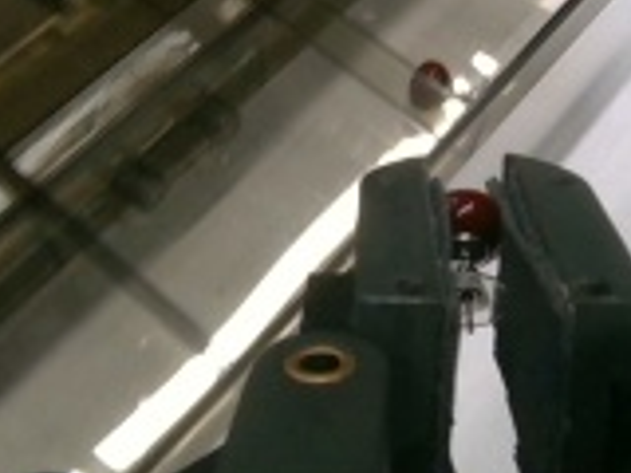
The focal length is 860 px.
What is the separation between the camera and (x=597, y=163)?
23.0 cm

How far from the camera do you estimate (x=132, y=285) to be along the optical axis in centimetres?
21.7

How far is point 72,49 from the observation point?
16.8 centimetres

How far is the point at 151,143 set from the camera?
0.696 ft

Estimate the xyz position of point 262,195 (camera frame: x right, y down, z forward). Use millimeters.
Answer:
(-14, -11, 227)

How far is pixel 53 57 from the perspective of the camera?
0.166 m

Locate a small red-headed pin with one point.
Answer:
[475,226]

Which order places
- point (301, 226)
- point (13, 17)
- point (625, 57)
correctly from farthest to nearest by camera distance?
1. point (625, 57)
2. point (301, 226)
3. point (13, 17)

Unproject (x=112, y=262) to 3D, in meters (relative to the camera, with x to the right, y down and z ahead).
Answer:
(-0.050, 0.006, 0.217)

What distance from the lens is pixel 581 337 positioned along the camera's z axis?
0.239ft

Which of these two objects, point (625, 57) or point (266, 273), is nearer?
point (266, 273)

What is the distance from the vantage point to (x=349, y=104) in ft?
0.786

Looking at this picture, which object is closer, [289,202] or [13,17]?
[13,17]

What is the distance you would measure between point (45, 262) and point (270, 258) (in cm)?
5.4

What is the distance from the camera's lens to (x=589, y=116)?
0.778 feet

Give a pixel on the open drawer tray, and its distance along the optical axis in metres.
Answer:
[333, 199], 0.227 metres

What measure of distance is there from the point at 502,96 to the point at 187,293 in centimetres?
9.2

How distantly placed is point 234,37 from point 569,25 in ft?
0.266

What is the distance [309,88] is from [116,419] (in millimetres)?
102
